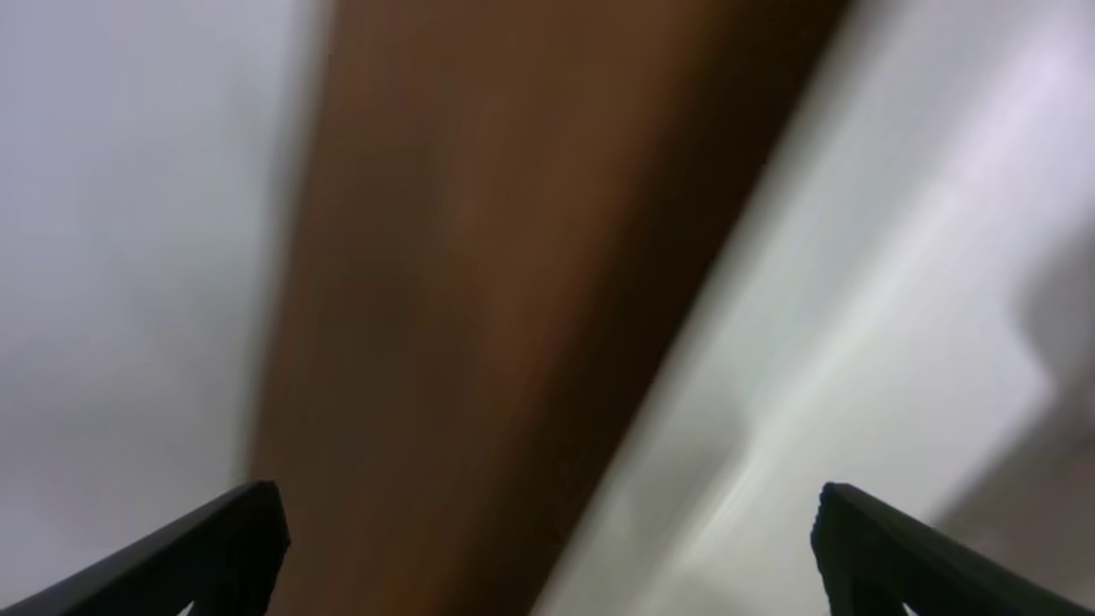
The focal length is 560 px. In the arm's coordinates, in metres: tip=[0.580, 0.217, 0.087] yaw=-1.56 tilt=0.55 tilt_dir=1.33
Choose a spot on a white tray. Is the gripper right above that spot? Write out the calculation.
White tray: at (905, 343)
Going straight down, the gripper lands at: (693, 347)
Offset right in the image ≈ 0.053 m
Offset up in the image ≈ 0.011 m
Image right, in the arm's axes = (cos(yaw), sin(yaw)) = (cos(-1.56), sin(-1.56)) = (0.011, -1.000)
Image up, in the arm's axes = (-sin(yaw), cos(yaw)) = (1.000, 0.011)
Move = offset right · image right + offset up · image up = 0.053 · (0.011, -1.000) + 0.011 · (1.000, 0.011) = (0.012, -0.053) m
Target = tip + move = (0.580, 0.217) + (0.012, -0.053) = (0.592, 0.164) m
Length of the move = √(0.012² + (-0.053)²) = 0.054 m
Lined up (within 0.02 m)? 0.054 ≥ 0.02, so no
